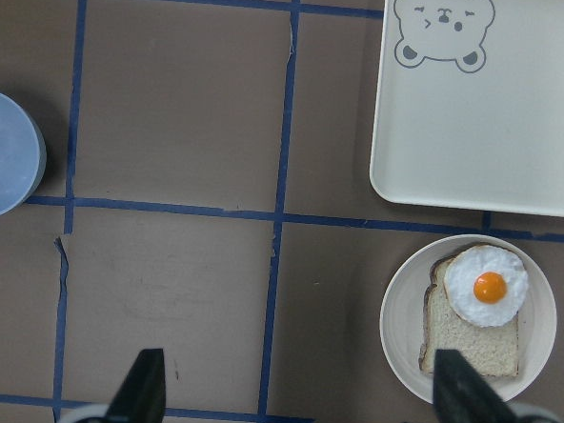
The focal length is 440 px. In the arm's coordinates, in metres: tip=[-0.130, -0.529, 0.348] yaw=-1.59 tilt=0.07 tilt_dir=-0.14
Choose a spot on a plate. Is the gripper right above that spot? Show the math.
Plate: at (402, 324)
Spot straight below the gripper: (270, 241)
Offset right in the image ≈ 0.150 m
Offset up in the image ≈ -0.096 m
Image right, in the arm's axes = (cos(yaw), sin(yaw)) = (cos(-1.59), sin(-1.59)) = (-0.019, -1.000)
Image up, in the arm's axes = (-sin(yaw), cos(yaw)) = (1.000, -0.019)
Move = offset right × image right + offset up × image up = 0.150 × (-0.019, -1.000) + (-0.096) × (1.000, -0.019) = (-0.099, -0.148) m
New position = tip + move = (-0.130, -0.529) + (-0.099, -0.148) = (-0.229, -0.677) m
Length of the move = √((-0.099)² + (-0.148)²) = 0.178 m
Lined up (within 0.02 m)? 0.178 ≥ 0.02, so no
